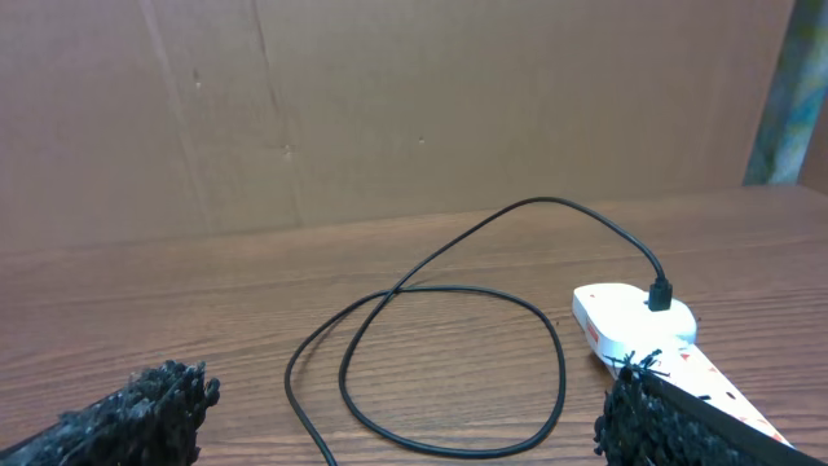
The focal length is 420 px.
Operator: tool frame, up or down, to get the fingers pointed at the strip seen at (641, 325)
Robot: Shift down.
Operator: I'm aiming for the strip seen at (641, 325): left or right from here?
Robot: Right, judging by the image.
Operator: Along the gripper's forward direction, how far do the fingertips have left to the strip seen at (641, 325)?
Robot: Approx. 0.170 metres.
